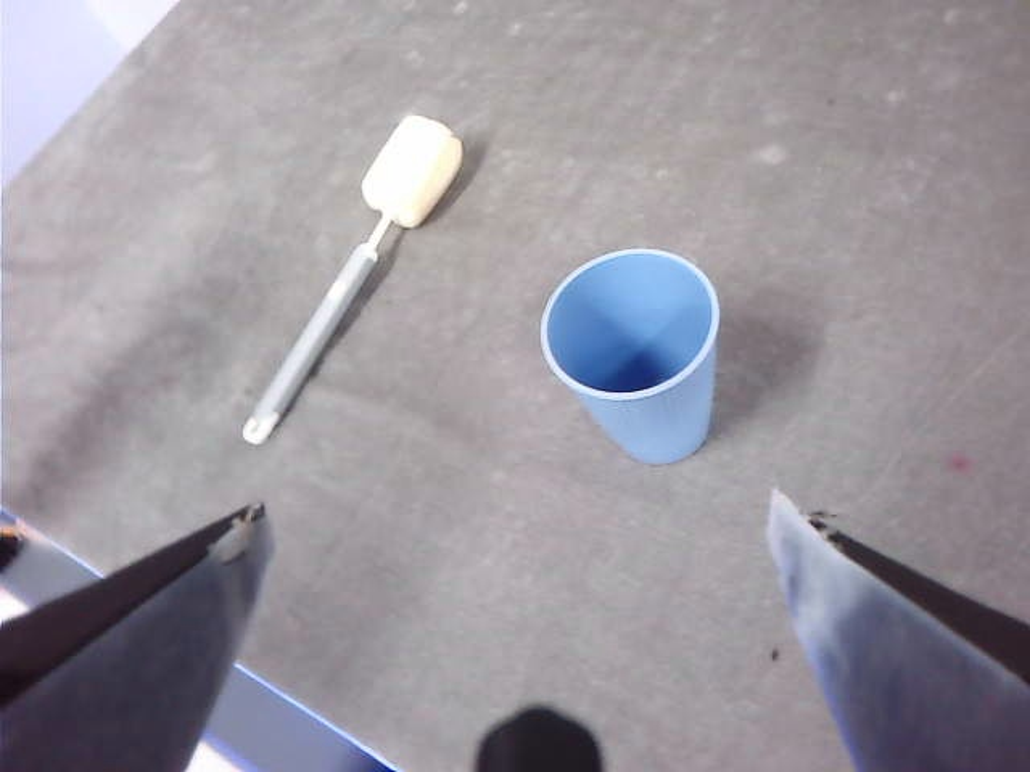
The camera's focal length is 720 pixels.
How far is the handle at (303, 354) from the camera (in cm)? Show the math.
Real span ≈ 16.6 cm
Edge pixels: (251, 441), (370, 246)
Span in the image = √((370 − 251)² + (441 − 246)²) = 228 px
Distance from the camera = focal length × real span / span in the image = 720 × 16.6 / 228 = 52.4 cm
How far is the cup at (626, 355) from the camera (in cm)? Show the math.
Real span ≈ 10.3 cm
Edge pixels: (620, 445), (635, 249)
Span in the image = √((635 − 620)² + (445 − 249)²) = 197 px
Distance from the camera = focal length × real span / span in the image = 720 × 10.3 / 197 = 37.6 cm
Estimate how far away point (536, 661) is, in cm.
37.6
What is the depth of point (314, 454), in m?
0.483
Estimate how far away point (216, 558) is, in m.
0.108
